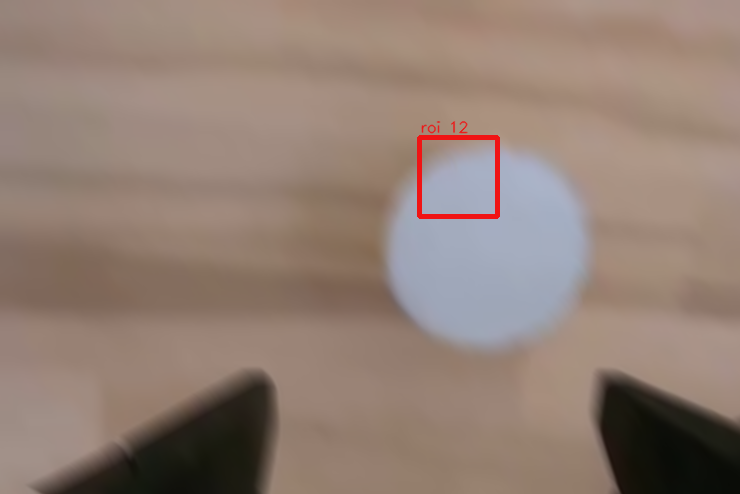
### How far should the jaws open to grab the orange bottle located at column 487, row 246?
4.6 centimetres

